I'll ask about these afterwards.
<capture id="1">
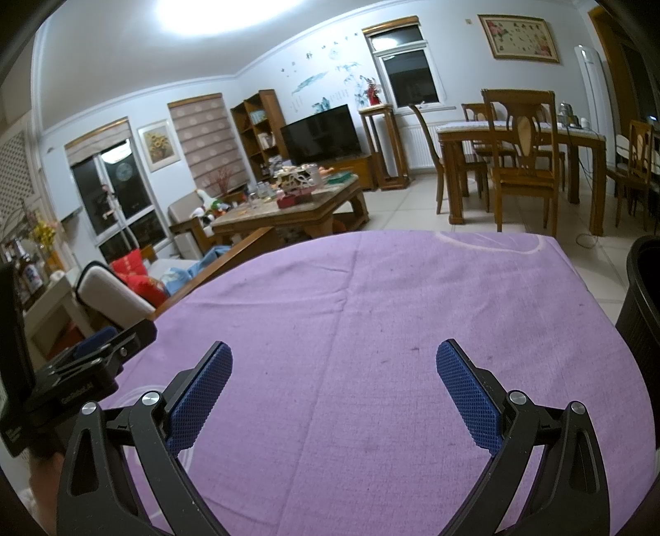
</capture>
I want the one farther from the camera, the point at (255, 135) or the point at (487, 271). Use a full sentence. Depth comparison of the point at (255, 135) and the point at (487, 271): the farther is the point at (255, 135).
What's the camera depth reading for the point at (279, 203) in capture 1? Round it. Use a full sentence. The camera is separated from the point at (279, 203) in capture 1 by 1.9 meters.
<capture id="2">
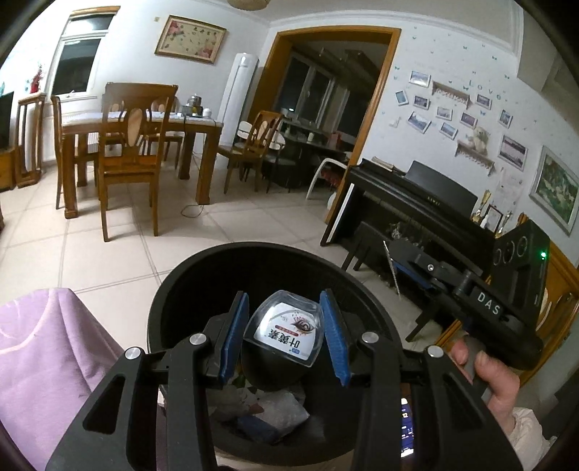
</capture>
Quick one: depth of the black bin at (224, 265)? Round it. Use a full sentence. The depth of the black bin at (224, 265) is 0.3 meters.
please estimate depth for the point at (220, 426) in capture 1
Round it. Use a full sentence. The distance between the camera and the point at (220, 426) in capture 1 comes out to 0.2 meters.
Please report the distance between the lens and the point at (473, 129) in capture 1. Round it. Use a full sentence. The point at (473, 129) in capture 1 lies at roughly 1.3 meters from the camera.
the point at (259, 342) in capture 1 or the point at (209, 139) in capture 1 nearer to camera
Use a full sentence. Of the point at (259, 342) in capture 1 and the point at (209, 139) in capture 1, the lower depth value goes to the point at (259, 342) in capture 1.
